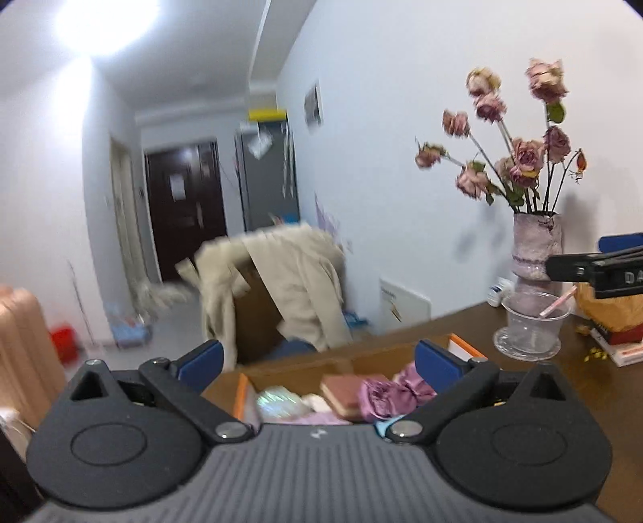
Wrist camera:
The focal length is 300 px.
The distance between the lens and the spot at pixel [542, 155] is 0.43 m.
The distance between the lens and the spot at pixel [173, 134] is 3.80 m.
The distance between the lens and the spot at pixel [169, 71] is 2.48 m.
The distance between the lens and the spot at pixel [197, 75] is 2.76 m.
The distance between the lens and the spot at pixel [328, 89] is 1.73 m.
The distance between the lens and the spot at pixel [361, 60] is 1.26 m.
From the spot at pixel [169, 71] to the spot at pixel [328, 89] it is 2.14 m.
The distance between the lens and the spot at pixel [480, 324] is 0.59 m.
